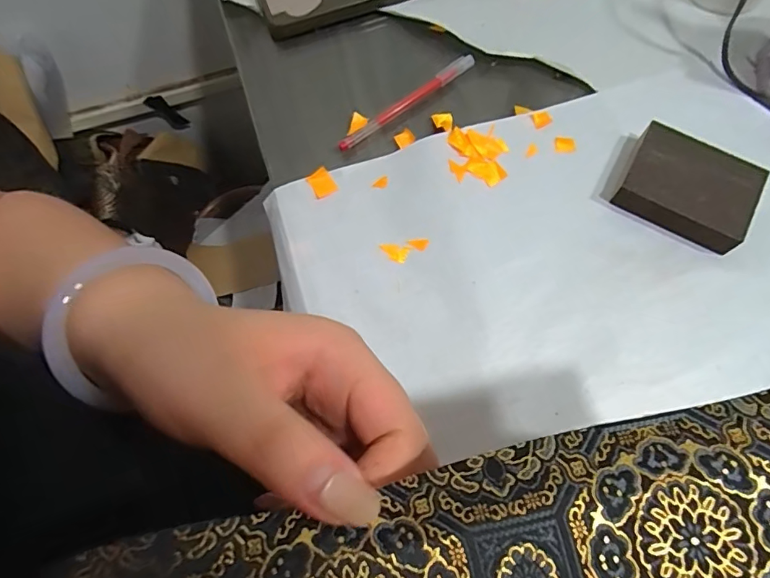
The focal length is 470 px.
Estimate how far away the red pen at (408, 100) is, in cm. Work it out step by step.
Edge pixels: (340, 150), (473, 57)
Actual size across the view ≈ 14.2 cm
Size in pixels = √((473 − 340)² + (150 − 57)²) = 162 px
Distance = focal length × actual size ÷ size in pixels = 470 × 14.2 ÷ 162 = 41.2 cm
